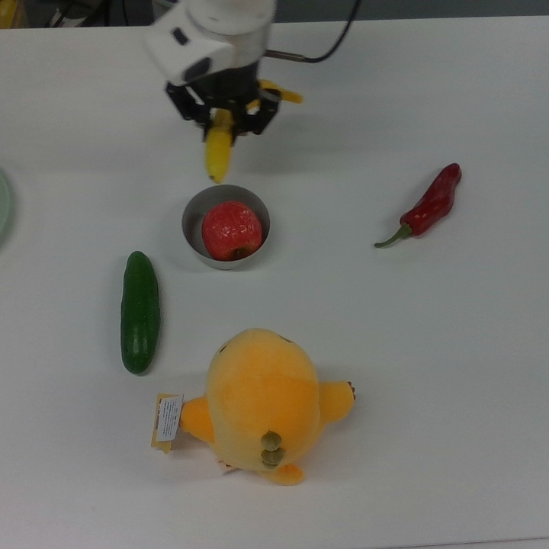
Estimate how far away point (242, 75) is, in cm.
71.5
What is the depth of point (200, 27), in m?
0.651
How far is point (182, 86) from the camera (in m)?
0.787
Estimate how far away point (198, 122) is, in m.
0.831
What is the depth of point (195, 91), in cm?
78.0
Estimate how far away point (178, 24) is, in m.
0.666
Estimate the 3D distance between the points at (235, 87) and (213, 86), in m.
0.024
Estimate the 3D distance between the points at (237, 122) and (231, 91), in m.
0.085
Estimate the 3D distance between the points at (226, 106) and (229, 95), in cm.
5.7
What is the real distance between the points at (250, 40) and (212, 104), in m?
0.133
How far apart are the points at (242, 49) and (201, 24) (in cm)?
4.7
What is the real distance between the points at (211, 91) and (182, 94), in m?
0.074
